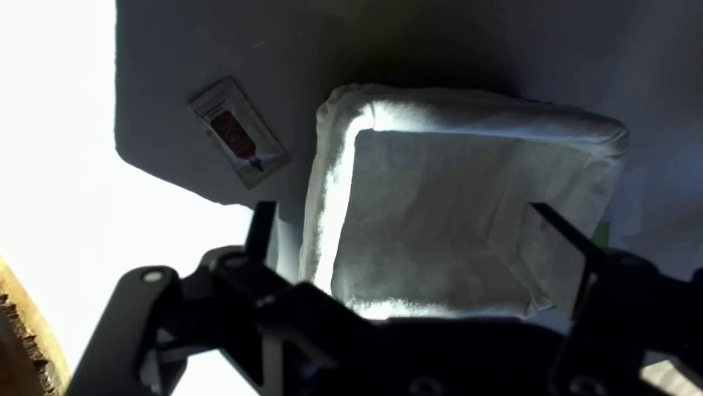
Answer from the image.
**Question:** Length of the small packet near x=253, y=152 (m)?
**Answer:** 0.074

**Question:** From this photo, how wide is the small packet near x=253, y=152 (m)?
**Answer:** 0.035

**Question:** What's the z-distance of the small packet near x=253, y=152 from the camera (m)?
**Answer:** 0.322

